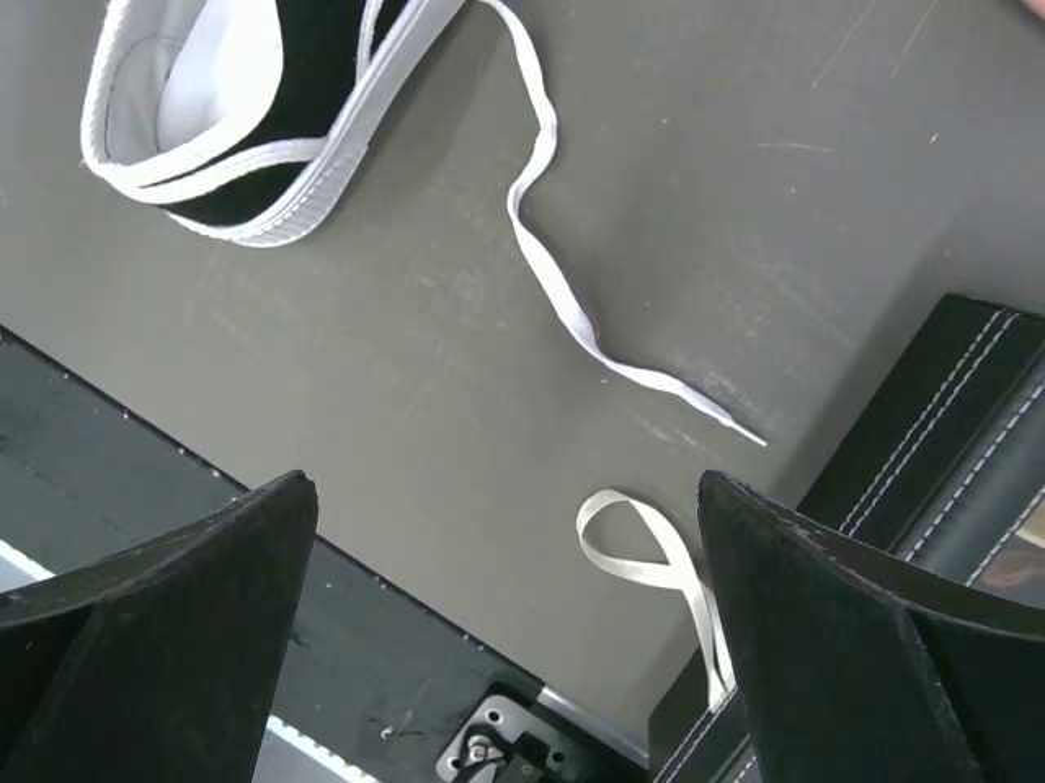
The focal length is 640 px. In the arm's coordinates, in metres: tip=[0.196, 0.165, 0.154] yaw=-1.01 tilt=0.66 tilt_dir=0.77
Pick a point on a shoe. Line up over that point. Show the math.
Shoe: pixel (234, 113)
Going straight down, the gripper lands at: (561, 368)
Gap right in the image: about -0.102 m
Gap up in the image: about 0.096 m
Image right, in the arm's axes = (cos(yaw), sin(yaw)) = (cos(-1.01), sin(-1.01)) = (0.532, -0.847)
Image up, in the arm's axes = (-sin(yaw), cos(yaw)) = (0.847, 0.532)
Move = gap right * image right + gap up * image up = -0.102 * (0.532, -0.847) + 0.096 * (0.847, 0.532) = (0.027, 0.137) m
New position = tip + move = (0.196, 0.165) + (0.027, 0.137) = (0.223, 0.302) m
Distance to move = sqrt(0.027^2 + 0.137^2) = 0.140 m
Already lined up (within 0.02 m)? 0.140 >= 0.02, so no
